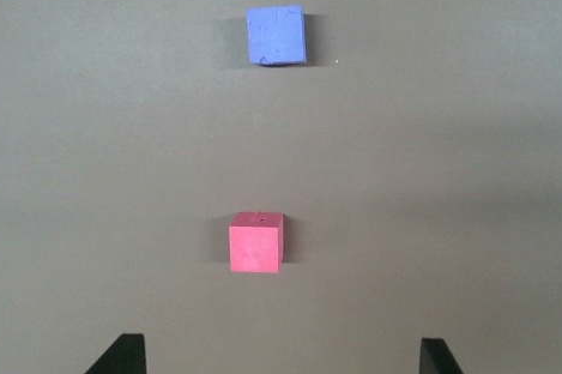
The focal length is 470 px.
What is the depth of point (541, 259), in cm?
62.0
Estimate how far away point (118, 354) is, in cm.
13.1
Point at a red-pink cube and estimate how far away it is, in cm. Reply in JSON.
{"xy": [254, 230], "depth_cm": 56.4}
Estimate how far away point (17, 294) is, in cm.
66.0
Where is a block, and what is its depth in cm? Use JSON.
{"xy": [276, 28], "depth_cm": 51.0}
